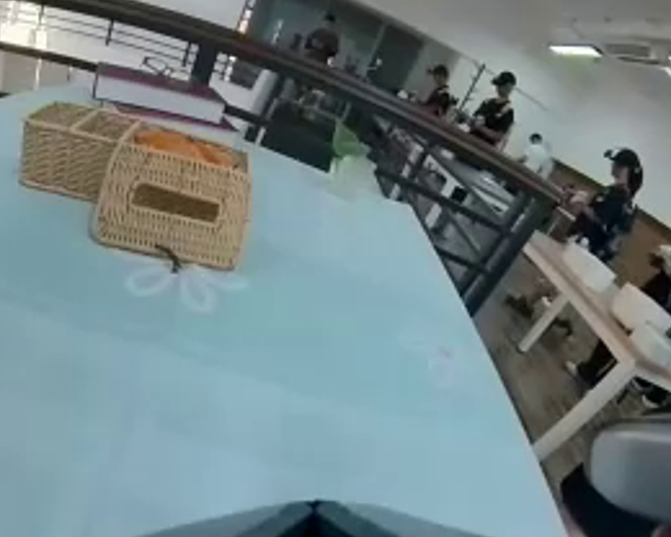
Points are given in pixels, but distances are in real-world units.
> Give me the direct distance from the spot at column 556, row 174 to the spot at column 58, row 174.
Approx. 682.0 centimeters
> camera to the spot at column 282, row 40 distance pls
Approx. 553.1 centimeters
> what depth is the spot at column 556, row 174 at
Approx. 584.8 centimeters
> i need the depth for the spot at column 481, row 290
Approx. 156.8 centimeters
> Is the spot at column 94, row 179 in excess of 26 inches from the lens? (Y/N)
N
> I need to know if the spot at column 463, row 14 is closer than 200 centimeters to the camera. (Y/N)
N
